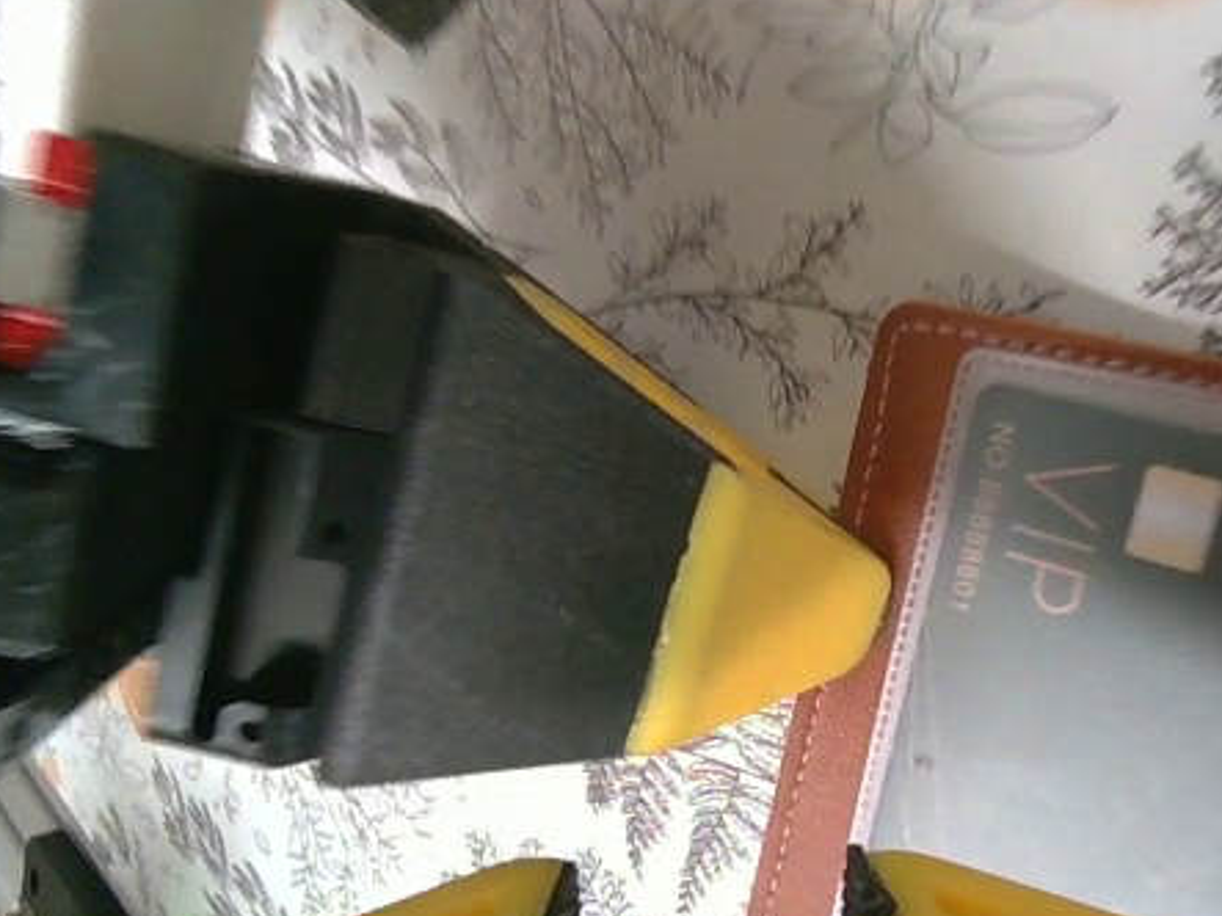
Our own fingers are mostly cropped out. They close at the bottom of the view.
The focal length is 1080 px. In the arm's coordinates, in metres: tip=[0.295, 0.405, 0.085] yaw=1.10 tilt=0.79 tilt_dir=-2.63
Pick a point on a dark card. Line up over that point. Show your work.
Dark card: pixel (1190, 660)
Where the gripper would land: (1005, 753)
Offset right in the image: about 0.022 m
Offset up in the image: about 0.014 m
Image right, in the arm's axes = (cos(yaw), sin(yaw)) = (cos(1.10), sin(1.10)) = (0.454, 0.891)
Image up, in the arm's axes = (-sin(yaw), cos(yaw)) = (-0.891, 0.454)
Move = offset right * image right + offset up * image up = 0.022 * (0.454, 0.891) + 0.014 * (-0.891, 0.454) = (-0.002, 0.026) m
Target = tip + move = (0.295, 0.405) + (-0.002, 0.026) = (0.293, 0.431) m
Length of the move = sqrt((-0.002)^2 + 0.026^2) = 0.026 m
Lined up before moving (within 0.02 m)? 0.026 >= 0.02, so no
